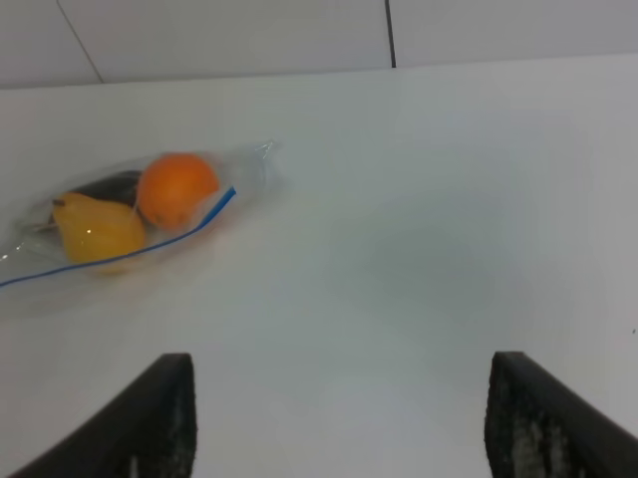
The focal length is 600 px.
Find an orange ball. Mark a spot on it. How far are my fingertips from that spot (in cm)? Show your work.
Where the fingertips would meet: at (340, 396), depth ≈ 12.0 cm
Orange ball: at (175, 183), depth ≈ 55.5 cm
Forward = object depth - fingertip depth = 55.5 - 12.0 = 43.5 cm
Right of the fingertips ≈ -13.4 cm
Down from the fingertips ≈ -8.5 cm
Total distance = √(forward² + right² + down²) = √(43.5² + (-13.4)² + (-8.5)²) = 46.3 cm
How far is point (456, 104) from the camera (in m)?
0.66
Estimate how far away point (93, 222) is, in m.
0.55
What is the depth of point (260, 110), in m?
0.71
